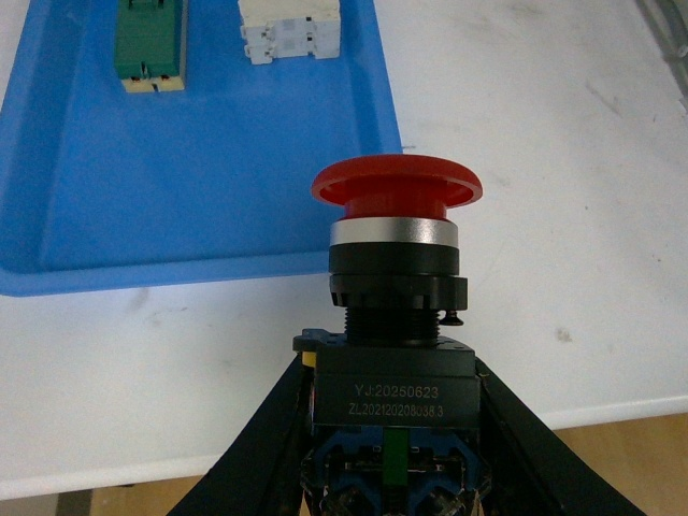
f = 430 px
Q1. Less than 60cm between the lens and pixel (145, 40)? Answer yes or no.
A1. yes

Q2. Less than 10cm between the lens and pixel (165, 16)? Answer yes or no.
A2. no

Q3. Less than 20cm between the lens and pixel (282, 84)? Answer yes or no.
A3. no

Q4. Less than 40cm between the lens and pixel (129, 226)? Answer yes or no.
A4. yes

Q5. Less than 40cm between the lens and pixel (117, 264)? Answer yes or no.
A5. yes

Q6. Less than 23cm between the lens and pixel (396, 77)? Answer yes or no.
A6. no

